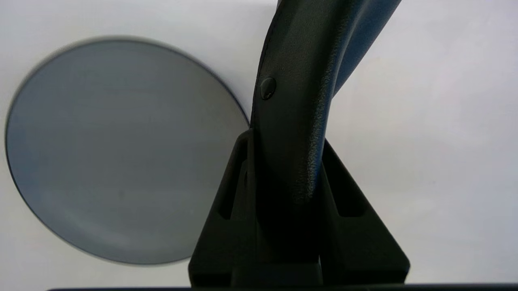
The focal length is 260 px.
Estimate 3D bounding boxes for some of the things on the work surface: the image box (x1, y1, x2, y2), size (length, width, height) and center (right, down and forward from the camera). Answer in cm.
1. gray round plate: [6, 40, 248, 264], [21.6, 18.5, 2.3], [-12.9, 1.2, 25.0] cm

